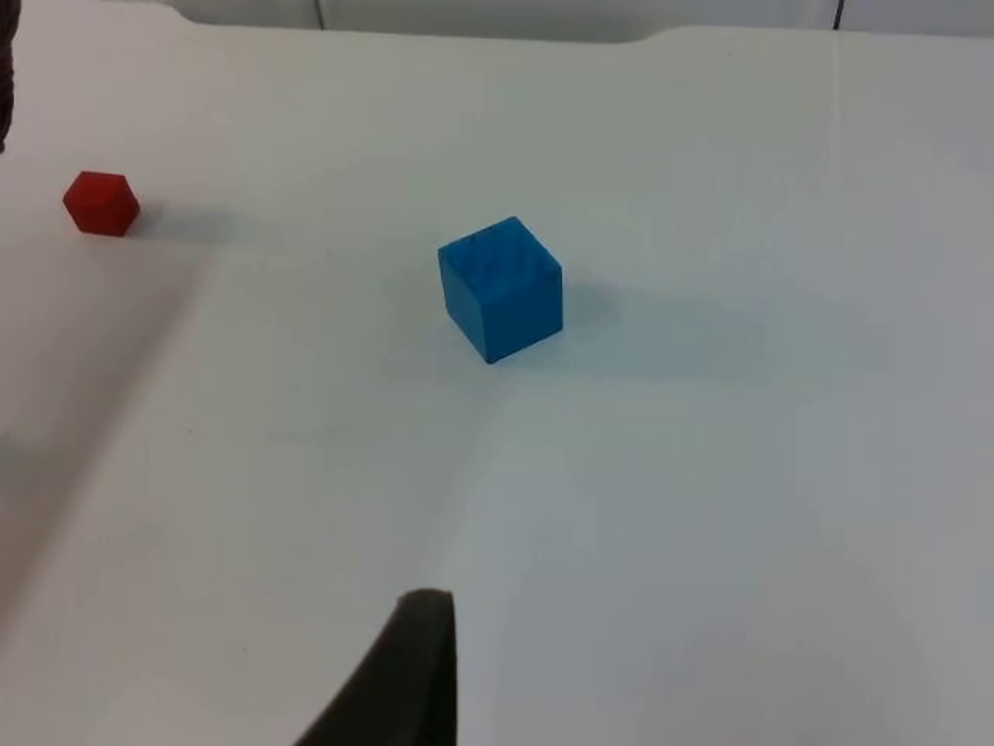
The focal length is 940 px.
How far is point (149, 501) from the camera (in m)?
0.466
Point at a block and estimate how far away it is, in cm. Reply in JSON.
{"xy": [502, 280], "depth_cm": 47.9}
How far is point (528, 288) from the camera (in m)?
0.480
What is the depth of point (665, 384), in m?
0.492
